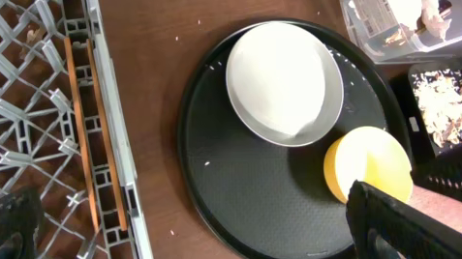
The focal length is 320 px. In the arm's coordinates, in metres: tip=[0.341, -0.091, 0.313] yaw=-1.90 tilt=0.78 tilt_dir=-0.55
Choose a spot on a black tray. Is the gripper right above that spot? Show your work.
Black tray: at (270, 210)
Where the gripper would land: (141, 188)
Gap right in the picture ≈ 0.173 m
Gap up in the picture ≈ -0.027 m
Picture right, in the arm's axes = (cos(yaw), sin(yaw)) = (cos(-1.90), sin(-1.90)) = (-0.323, -0.946)
Picture up, in the arm's axes = (-sin(yaw), cos(yaw)) = (0.946, -0.323)
Move = gap right · picture right + gap up · picture up = 0.173 · (-0.323, -0.946) + (-0.027) · (0.946, -0.323) = (-0.081, -0.155) m
New position = tip + move = (0.341, -0.091) + (-0.081, -0.155) = (0.260, -0.246) m
Distance to move = √((-0.081)² + (-0.155)²) = 0.175 m
Lined up (within 0.02 m)? 0.175 ≥ 0.02, so no
